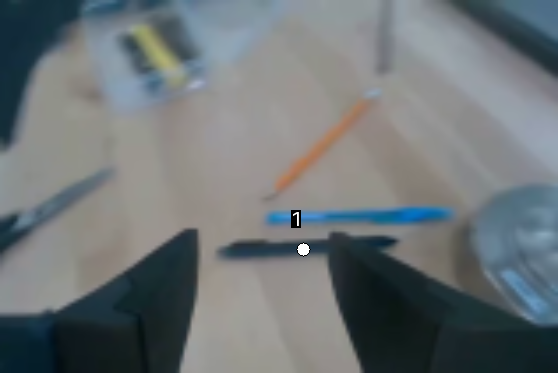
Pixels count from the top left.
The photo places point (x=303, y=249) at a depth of 28.1 cm.
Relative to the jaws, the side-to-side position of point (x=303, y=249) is 4.4 cm right.
